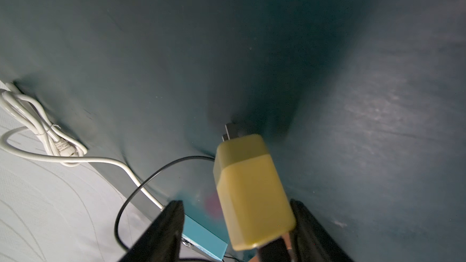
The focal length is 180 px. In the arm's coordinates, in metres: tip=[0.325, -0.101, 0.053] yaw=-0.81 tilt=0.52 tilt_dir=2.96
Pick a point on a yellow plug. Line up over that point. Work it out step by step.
Yellow plug: at (249, 192)
Where the gripper would land: (256, 147)
Offset right in the picture ≈ 0.007 m (as if seen from straight overhead; perspective puts the point's pixel left of the landing spot)
Offset up in the picture ≈ 0.022 m (as if seen from straight overhead; perspective puts the point's pixel below the landing spot)
Picture right, in the arm's axes = (cos(yaw), sin(yaw)) = (cos(-0.81), sin(-0.81)) = (0.689, -0.724)
Picture up, in the arm's axes = (-sin(yaw), cos(yaw)) = (0.724, 0.689)
Move = offset right × picture right + offset up × picture up = 0.007 × (0.689, -0.724) + 0.022 × (0.724, 0.689) = (0.021, 0.010) m
Target = tip + move = (0.325, -0.101) + (0.021, 0.010) = (0.346, -0.091) m
Length of the move = √(0.021² + 0.010²) = 0.023 m
Lined up before the move (within 0.02 m)? 0.023 ≥ 0.02, so no
